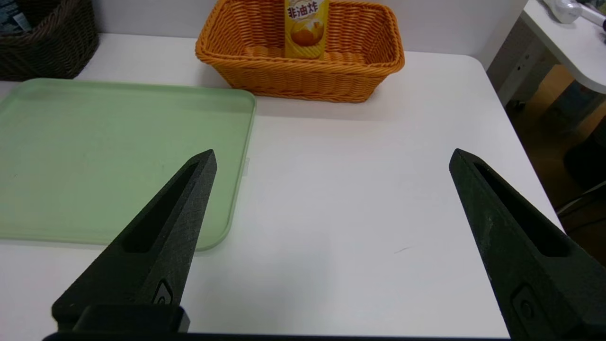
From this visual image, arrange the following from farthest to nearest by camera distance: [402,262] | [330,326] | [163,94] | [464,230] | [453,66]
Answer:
[453,66]
[163,94]
[464,230]
[402,262]
[330,326]

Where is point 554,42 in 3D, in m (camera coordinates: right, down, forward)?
(0.511, -0.268, 0.626)

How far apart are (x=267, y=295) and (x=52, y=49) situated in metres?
0.48

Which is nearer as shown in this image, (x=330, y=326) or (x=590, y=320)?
(x=590, y=320)

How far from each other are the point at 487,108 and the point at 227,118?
0.42 m

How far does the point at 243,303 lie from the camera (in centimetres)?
31.0

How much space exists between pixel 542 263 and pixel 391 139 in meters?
0.40

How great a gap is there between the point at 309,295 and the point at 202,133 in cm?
27.0

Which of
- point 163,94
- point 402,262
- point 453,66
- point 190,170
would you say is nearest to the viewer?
point 190,170

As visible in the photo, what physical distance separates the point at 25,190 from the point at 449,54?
2.327 ft

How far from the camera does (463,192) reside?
4.30 inches

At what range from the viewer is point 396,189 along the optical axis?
400 millimetres

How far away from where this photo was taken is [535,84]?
149.7cm

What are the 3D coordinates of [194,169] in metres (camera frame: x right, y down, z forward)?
(-0.037, -0.001, 0.104)

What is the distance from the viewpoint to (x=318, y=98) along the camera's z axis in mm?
491

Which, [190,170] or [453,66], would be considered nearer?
[190,170]

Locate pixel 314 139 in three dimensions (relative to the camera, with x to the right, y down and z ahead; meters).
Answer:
(0.012, -0.048, 0.448)

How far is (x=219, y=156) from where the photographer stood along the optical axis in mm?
421

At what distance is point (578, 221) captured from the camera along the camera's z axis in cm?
121.3

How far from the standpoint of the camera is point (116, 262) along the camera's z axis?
69 millimetres

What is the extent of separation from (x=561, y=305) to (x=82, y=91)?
0.61 m

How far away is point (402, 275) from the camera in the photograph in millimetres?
333

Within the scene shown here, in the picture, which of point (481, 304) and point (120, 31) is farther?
point (120, 31)
